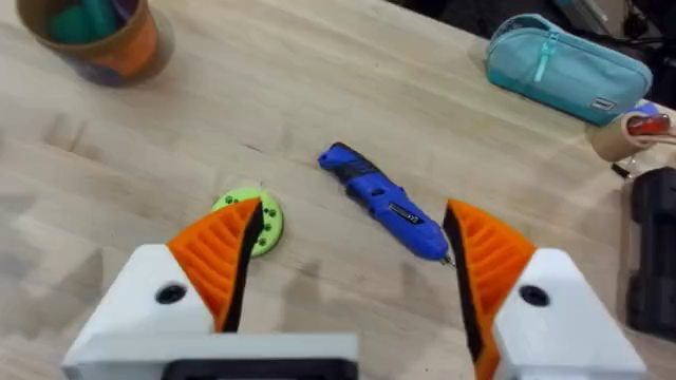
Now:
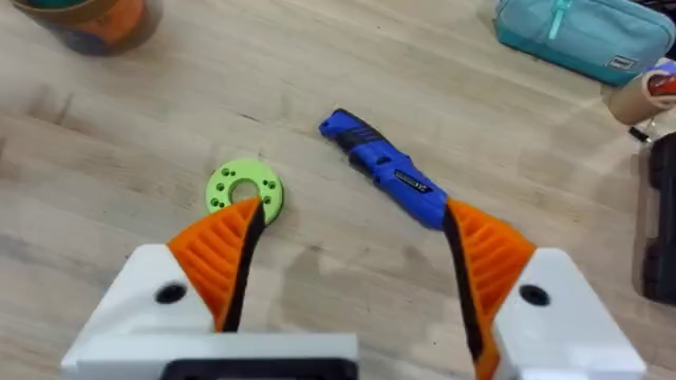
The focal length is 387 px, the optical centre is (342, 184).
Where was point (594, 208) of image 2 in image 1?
[579, 240]
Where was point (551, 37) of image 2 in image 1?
[537, 79]
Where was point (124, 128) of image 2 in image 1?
[133, 155]
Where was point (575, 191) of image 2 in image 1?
[561, 224]
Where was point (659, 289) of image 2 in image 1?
[642, 319]
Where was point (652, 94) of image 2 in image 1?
[631, 134]
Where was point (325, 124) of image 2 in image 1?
[324, 156]
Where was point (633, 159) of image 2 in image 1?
[615, 194]
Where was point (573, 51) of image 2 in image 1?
[557, 92]
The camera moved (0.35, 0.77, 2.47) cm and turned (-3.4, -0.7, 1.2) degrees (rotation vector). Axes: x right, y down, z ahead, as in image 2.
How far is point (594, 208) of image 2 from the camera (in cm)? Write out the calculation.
In image 1: (579, 240)
Lens distortion: small
With the camera's turn undone = (579, 240) rotated by (3.4, 0.7, -1.2) degrees = (585, 212)
Shift in x = 585 − 594 = -9 px, too small to triangulate
Estimated depth ≈ 52.6 cm
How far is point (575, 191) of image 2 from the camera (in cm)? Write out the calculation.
In image 1: (561, 224)
Lens distortion: small
With the camera's turn undone = (561, 224) rotated by (3.4, 0.7, -1.2) degrees = (567, 196)
Shift in x = 567 − 575 = -8 px, too small to triangulate
Estimated depth ≈ 52.9 cm
